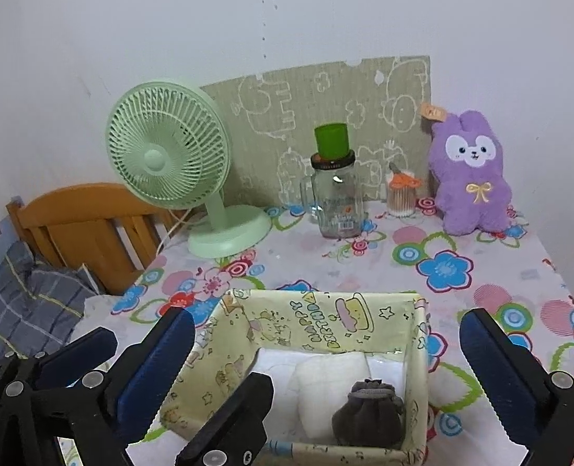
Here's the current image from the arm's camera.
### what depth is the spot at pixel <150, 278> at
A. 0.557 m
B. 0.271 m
A

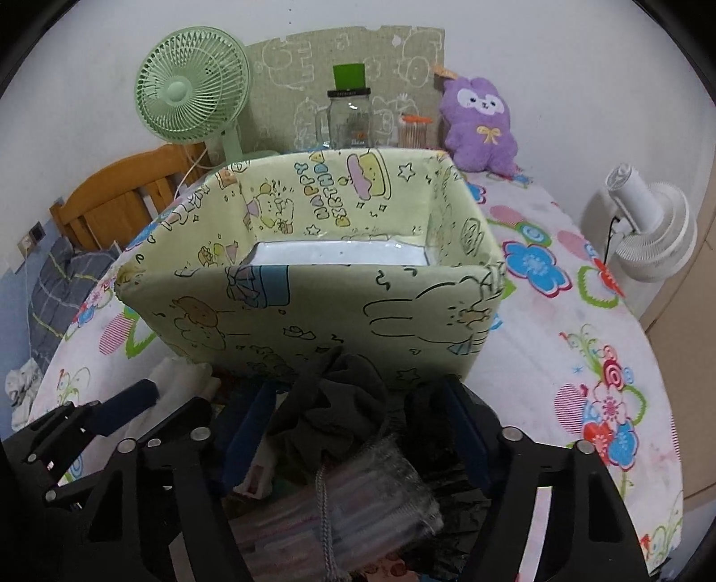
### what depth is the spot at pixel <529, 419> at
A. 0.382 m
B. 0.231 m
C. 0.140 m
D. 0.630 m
C

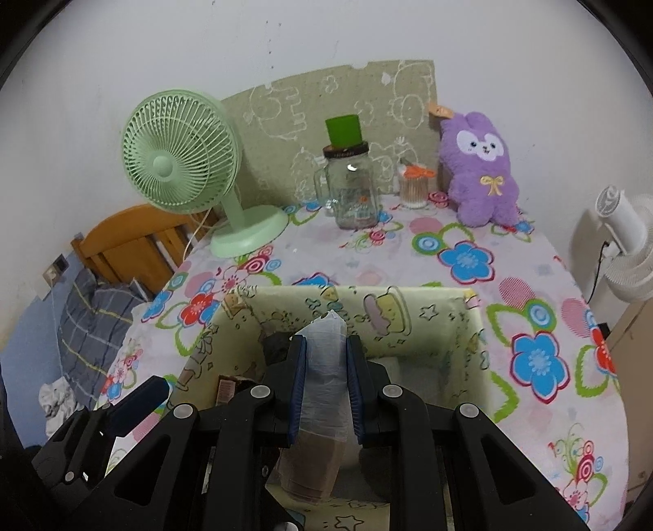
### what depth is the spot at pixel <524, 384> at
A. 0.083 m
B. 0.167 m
B

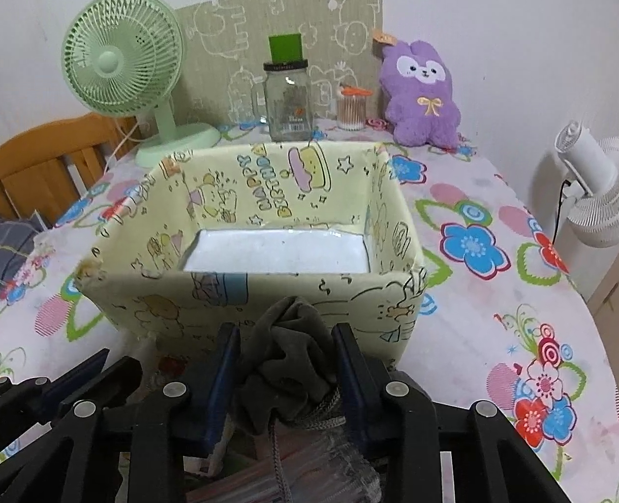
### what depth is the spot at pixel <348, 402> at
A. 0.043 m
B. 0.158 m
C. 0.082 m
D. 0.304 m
C

